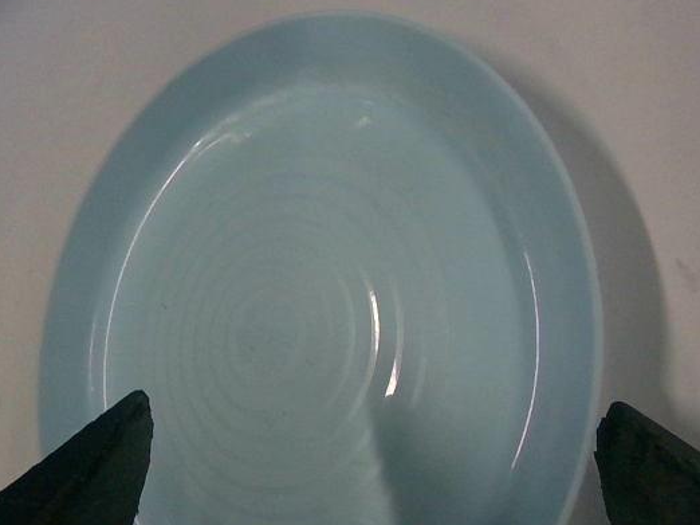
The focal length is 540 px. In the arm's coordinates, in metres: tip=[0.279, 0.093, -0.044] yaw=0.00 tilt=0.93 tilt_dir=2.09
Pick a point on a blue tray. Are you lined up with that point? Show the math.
Blue tray: at (317, 305)
Where the gripper would land if it went straight down: (438, 416)
Gap right in the picture ≈ -0.034 m
Gap up in the picture ≈ 0.030 m
Picture right, in the arm's axes = (cos(yaw), sin(yaw)) = (cos(0.00), sin(0.00)) = (1.000, 0.000)
Picture up, in the arm's axes = (-sin(yaw), cos(yaw)) = (0.000, 1.000)
Move = gap right * picture right + gap up * picture up = -0.034 * (1.000, 0.000) + 0.030 * (0.000, 1.000) = (-0.034, 0.030) m
Goal = tip + move = (0.279, 0.093) + (-0.034, 0.030) = (0.245, 0.123) m
Length of the move = sqrt((-0.034)^2 + 0.030^2) = 0.045 m
Lined up (within 0.02 m)? 0.045 >= 0.02, so no
